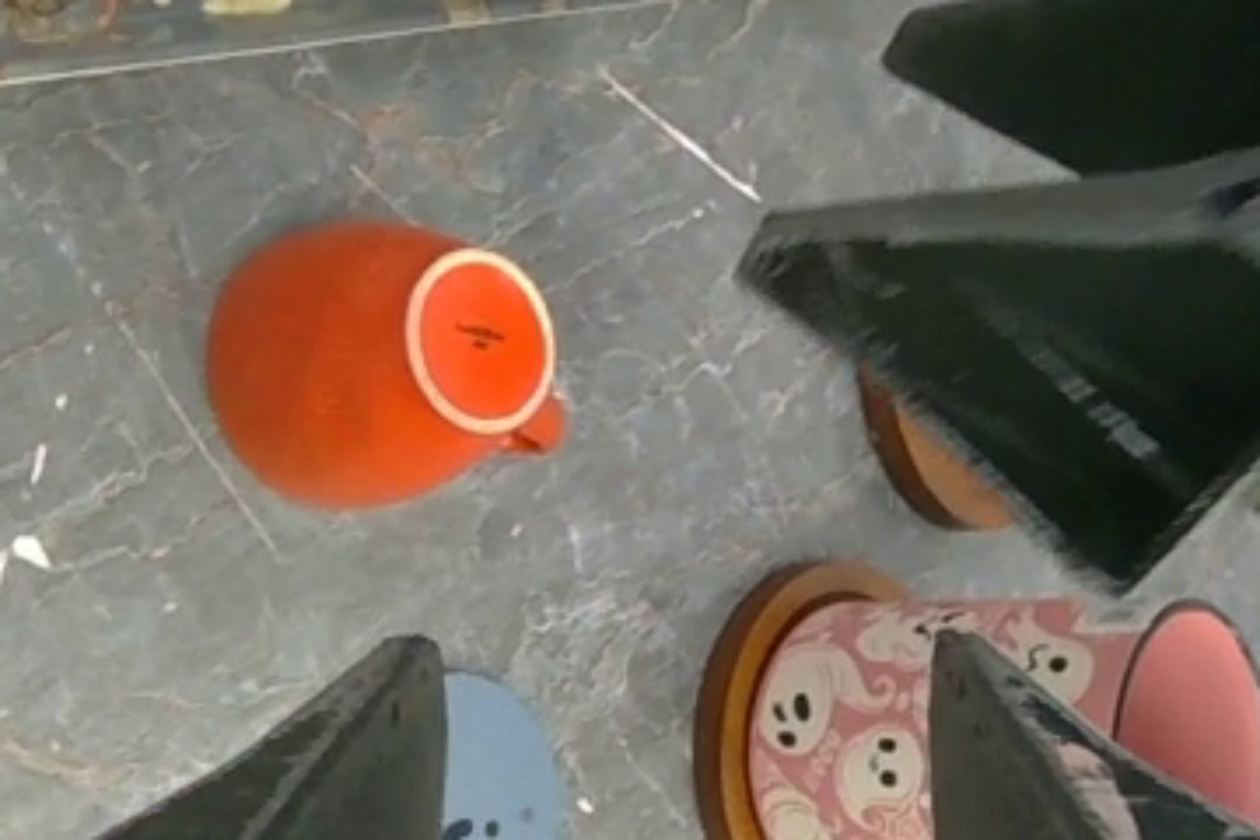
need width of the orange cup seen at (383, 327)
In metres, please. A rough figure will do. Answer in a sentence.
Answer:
I'd say 0.07m.
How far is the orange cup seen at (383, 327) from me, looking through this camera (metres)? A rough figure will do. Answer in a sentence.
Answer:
It's roughly 0.30m from the lens.
